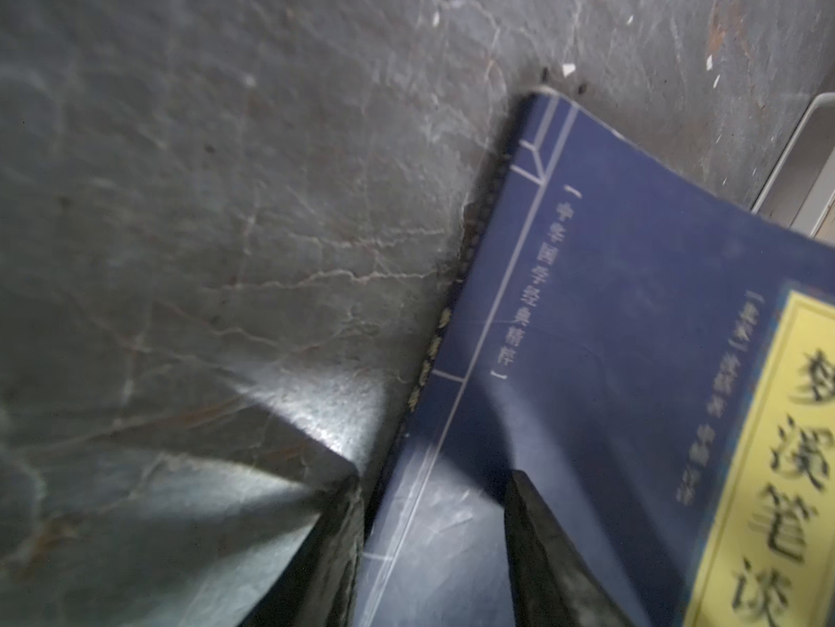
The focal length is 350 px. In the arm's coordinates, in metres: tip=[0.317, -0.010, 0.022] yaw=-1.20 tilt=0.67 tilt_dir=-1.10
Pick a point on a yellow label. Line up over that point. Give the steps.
Yellow label: at (816, 458)
Where the gripper would land: (432, 500)
Gap right in the picture ≈ 0.085 m
Gap up in the picture ≈ 0.010 m
Picture right, in the arm's axes = (cos(yaw), sin(yaw)) = (cos(-1.20), sin(-1.20)) = (0.362, -0.932)
Picture up, in the arm's axes = (-sin(yaw), cos(yaw)) = (0.932, 0.362)
Move = gap right · picture right + gap up · picture up = 0.085 · (0.362, -0.932) + 0.010 · (0.932, 0.362) = (0.040, -0.076) m
Goal = tip + move = (0.317, -0.010) + (0.040, -0.076) = (0.357, -0.086) m
Distance to move = √(0.040² + (-0.076)²) = 0.086 m
Lined up before moving (within 0.02 m)? 0.086 ≥ 0.02, so no
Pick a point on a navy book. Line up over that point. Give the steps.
Navy book: at (757, 447)
Where the gripper would land: (432, 500)
Gap right in the picture ≈ 0.077 m
Gap up in the picture ≈ 0.010 m
Picture right, in the arm's axes = (cos(yaw), sin(yaw)) = (cos(-1.20), sin(-1.20)) = (0.362, -0.932)
Picture up, in the arm's axes = (-sin(yaw), cos(yaw)) = (0.932, 0.362)
Move = gap right · picture right + gap up · picture up = 0.077 · (0.362, -0.932) + 0.010 · (0.932, 0.362) = (0.037, -0.068) m
Goal = tip + move = (0.317, -0.010) + (0.037, -0.068) = (0.354, -0.078) m
Distance to move = √(0.037² + (-0.068)²) = 0.077 m
Lined up before moving (within 0.02 m)? 0.077 ≥ 0.02, so no
